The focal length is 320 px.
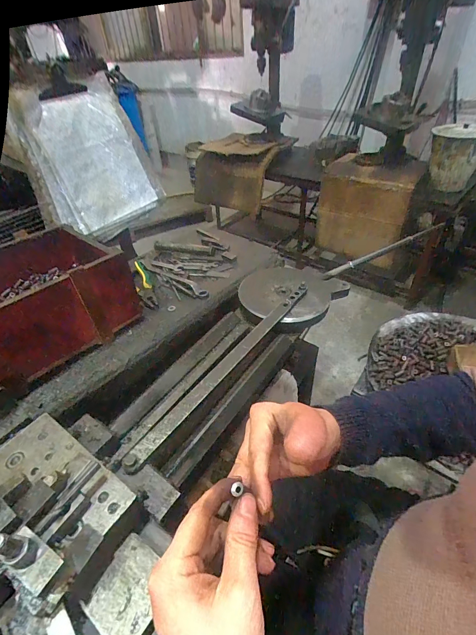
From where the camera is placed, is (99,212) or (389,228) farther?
(389,228)

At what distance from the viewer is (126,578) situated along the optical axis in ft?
1.021

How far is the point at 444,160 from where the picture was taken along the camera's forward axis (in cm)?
144.7

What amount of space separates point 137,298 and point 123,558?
495mm

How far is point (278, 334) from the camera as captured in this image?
596mm

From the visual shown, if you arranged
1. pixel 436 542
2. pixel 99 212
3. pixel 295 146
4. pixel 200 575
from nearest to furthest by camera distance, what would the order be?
pixel 200 575 < pixel 436 542 < pixel 99 212 < pixel 295 146

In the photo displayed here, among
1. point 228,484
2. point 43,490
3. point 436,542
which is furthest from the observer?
point 43,490

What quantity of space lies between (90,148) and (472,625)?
3.107 feet

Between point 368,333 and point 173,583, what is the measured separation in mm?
1824

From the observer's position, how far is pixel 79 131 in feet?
2.359

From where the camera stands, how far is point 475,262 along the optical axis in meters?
2.092

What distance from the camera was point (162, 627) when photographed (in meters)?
0.171

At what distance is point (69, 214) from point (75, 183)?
7.6 centimetres

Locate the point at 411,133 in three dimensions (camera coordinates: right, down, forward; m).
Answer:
(0.913, -0.969, 1.659)

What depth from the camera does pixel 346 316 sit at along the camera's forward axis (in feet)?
6.203

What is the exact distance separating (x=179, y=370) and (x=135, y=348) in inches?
5.29

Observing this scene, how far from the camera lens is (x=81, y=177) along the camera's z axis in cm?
75.4

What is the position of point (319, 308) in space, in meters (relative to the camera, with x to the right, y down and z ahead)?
(0.165, -0.019, 0.641)

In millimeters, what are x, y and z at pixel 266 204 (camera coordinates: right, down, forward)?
(251, -1005, 2812)

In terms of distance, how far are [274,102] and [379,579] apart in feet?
6.618

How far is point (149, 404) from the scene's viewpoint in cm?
50.9

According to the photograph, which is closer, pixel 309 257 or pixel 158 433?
pixel 158 433

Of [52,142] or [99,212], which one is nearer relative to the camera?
[52,142]
